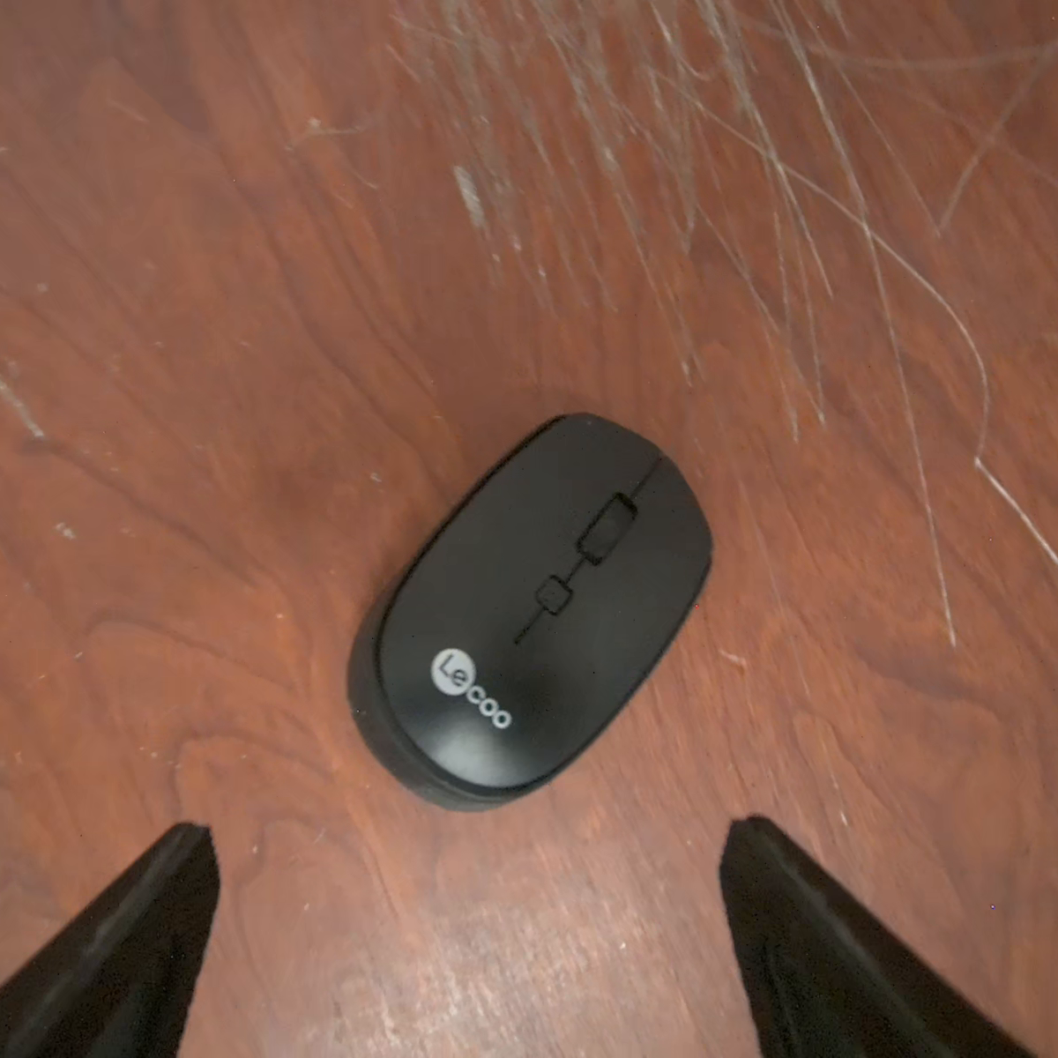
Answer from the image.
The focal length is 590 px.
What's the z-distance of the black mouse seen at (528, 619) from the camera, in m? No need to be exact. roughly 0.14 m
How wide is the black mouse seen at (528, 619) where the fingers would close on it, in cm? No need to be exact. roughly 6 cm
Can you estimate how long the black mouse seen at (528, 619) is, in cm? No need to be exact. roughly 10 cm
